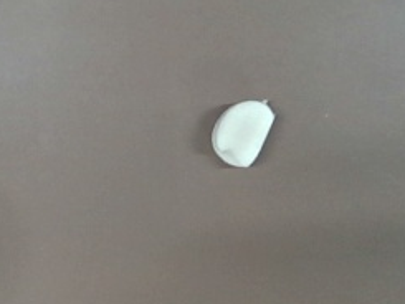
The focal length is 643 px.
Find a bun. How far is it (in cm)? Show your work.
Position in the image: (240, 132)
Edges: (225, 164), (254, 100)
Apparent size = √((254 - 225)² + (164 - 100)²) = 70 px
True size ≈ 6.3 cm
Depth = focal length · true size / apparent size = 643 · 6.3 / 70 = 57.9 cm
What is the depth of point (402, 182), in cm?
60.0
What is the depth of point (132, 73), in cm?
59.4
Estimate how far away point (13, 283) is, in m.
0.618
